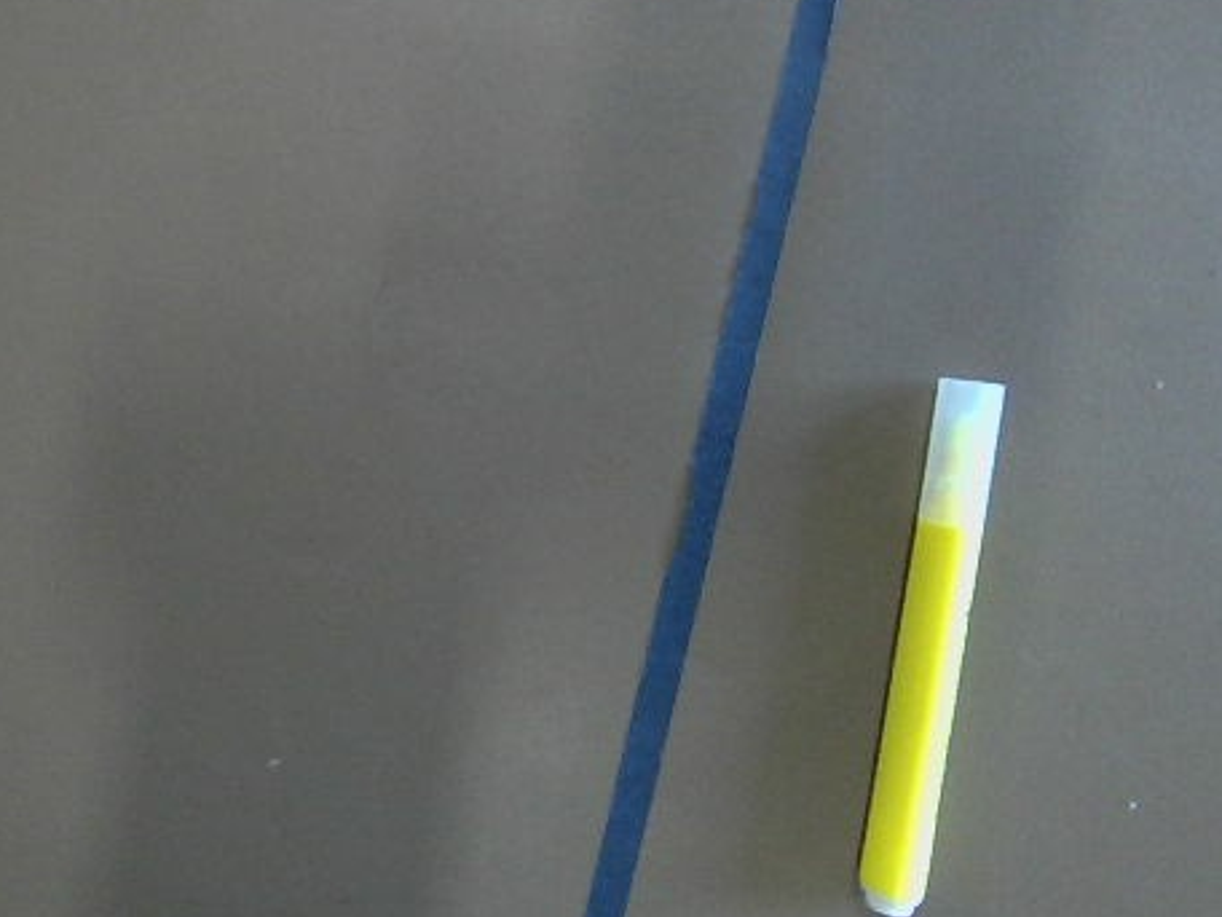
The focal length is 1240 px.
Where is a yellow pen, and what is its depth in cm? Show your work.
Location: (968, 403)
Edge pixels: (886, 916), (972, 382)
Span in pixels = √((972 − 886)² + (916 − 382)²) = 541 px
True span ≈ 13.3 cm
Distance = focal length × true span / span in pixels = 1240 × 13.3 / 541 = 30.5 cm
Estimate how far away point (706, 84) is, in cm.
31.3
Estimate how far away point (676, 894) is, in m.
0.318
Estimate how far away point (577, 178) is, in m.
0.316
